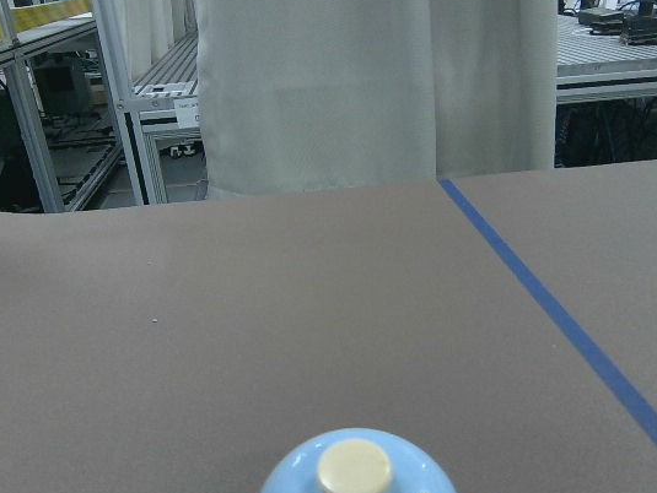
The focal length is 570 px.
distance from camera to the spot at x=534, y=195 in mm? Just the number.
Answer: 430
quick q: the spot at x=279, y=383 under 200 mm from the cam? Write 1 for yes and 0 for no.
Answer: 0
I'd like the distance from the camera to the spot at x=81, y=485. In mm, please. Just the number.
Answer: 213
